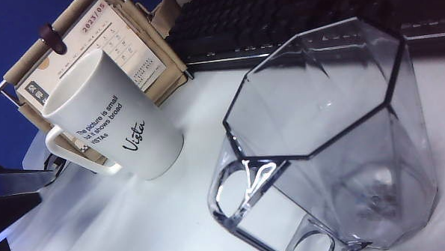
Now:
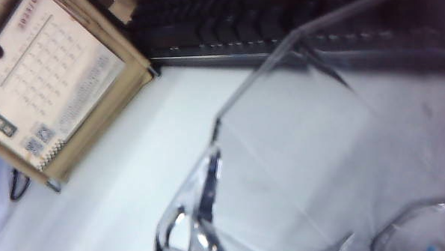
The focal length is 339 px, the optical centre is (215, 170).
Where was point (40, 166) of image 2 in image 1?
[83, 149]
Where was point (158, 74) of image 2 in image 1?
[192, 77]
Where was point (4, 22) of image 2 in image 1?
[71, 25]
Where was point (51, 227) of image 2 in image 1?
[90, 200]
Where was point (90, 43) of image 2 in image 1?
[140, 48]
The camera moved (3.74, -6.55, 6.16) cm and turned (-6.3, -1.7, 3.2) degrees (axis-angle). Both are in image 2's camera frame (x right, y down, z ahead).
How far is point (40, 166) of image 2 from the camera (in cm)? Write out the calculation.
Match in image 1: (83, 149)
Lens distortion: small
With the camera's turn undone = (83, 149) rotated by (6.3, 1.7, -3.2) degrees = (91, 119)
Disparity in x = 91 - 40 = 51 px
Pixels from centre = 91 - 215 = -124 px
Depth = (focal length × move right - pixels from centre × move ahead) / disparity = (339 × 3.74 - (-124) × 6.16) / 51 = (1267.86 - (-763.84)) / 51 = 2031.7 / 51 = 39.8 cm
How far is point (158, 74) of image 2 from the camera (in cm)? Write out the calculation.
Match in image 1: (192, 77)
Lens distortion: small
With the camera's turn undone = (192, 77) rotated by (6.3, 1.7, -3.2) degrees = (195, 37)
Disparity in x = 195 - 158 = 37 px
Pixels from centre = 195 - 215 = -20 px
Depth = (focal length × move right - pixels from centre × move ahead) / disparity = (339 × 3.74 - (-20) × 6.16) / 37 = (1267.86 - (-123.2)) / 37 = 1391.06 / 37 = 37.6 cm
